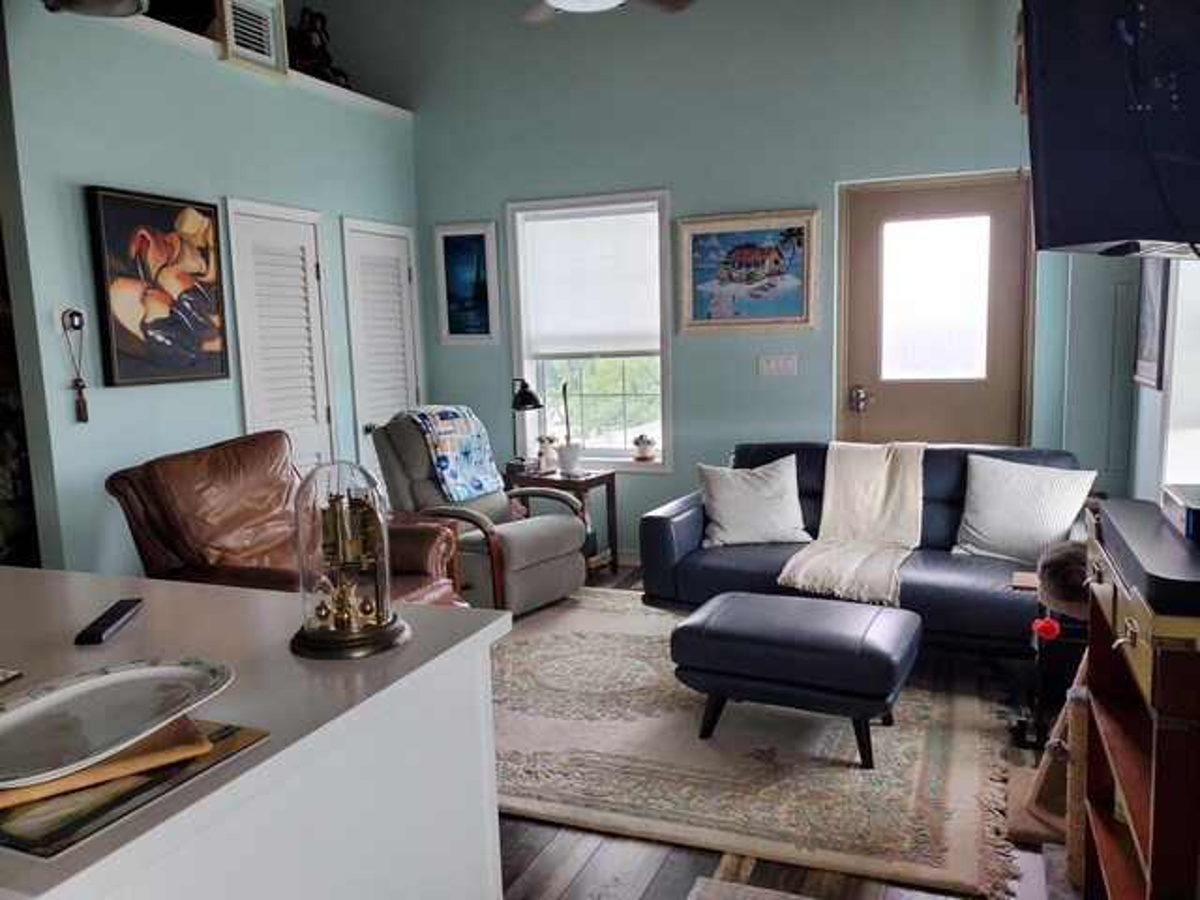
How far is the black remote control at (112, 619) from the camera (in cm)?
153.0
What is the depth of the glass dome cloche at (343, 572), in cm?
143.7
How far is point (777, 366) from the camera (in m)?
5.039
